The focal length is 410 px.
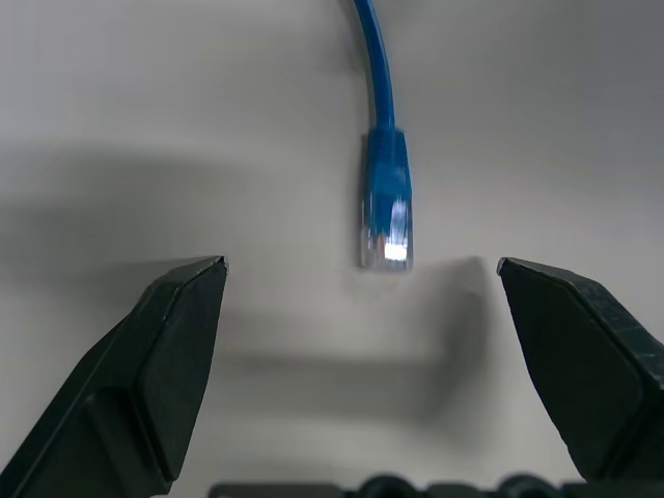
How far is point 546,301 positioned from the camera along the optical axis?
3.24 inches

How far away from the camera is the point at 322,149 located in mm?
109

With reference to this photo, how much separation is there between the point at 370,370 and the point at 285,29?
9.4 cm

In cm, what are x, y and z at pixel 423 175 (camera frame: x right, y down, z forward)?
(2.5, -2.0, 11.1)

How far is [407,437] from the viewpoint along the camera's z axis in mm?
101

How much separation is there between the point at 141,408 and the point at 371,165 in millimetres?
75

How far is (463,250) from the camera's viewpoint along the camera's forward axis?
11.0cm

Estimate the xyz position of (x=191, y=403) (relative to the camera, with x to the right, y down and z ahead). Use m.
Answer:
(-0.027, 0.029, 0.077)

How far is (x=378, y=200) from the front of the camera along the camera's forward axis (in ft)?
0.343

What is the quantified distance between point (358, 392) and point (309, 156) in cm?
6.2

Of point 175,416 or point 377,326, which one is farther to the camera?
point 377,326

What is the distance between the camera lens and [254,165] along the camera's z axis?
10.7 cm

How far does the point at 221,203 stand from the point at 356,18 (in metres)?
0.063

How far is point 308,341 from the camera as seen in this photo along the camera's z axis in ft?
0.339

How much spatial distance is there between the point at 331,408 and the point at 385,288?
1.30 inches

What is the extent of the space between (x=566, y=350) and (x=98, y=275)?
0.102 metres

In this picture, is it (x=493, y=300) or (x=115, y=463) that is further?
(x=493, y=300)

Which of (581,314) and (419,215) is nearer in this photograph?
(581,314)

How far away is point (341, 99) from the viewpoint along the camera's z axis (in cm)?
11.0

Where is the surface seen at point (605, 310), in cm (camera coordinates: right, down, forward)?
(4.7, 1.0, 7.0)

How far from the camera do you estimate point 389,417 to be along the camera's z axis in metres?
0.102
